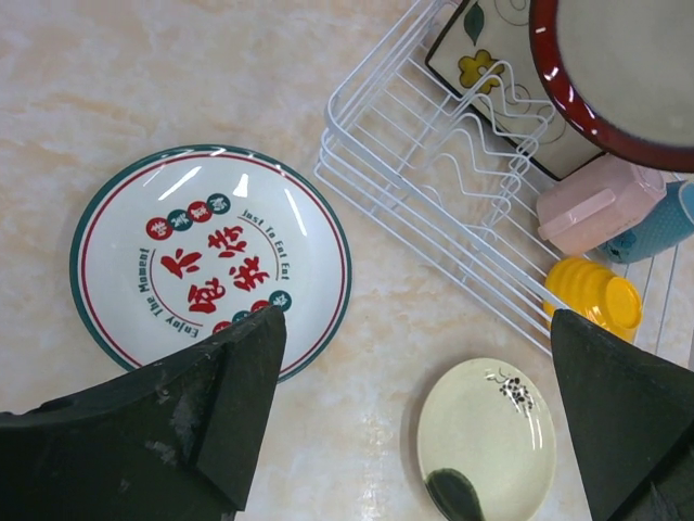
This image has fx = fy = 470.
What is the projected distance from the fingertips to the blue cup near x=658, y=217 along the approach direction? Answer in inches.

10.7

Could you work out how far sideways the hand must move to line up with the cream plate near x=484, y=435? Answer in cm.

right by 6.5

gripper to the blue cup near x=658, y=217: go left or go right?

right

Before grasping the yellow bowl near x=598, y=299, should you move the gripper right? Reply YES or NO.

YES

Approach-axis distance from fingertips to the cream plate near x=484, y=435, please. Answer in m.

0.075

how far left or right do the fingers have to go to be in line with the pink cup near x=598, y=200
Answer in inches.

right by 6.9

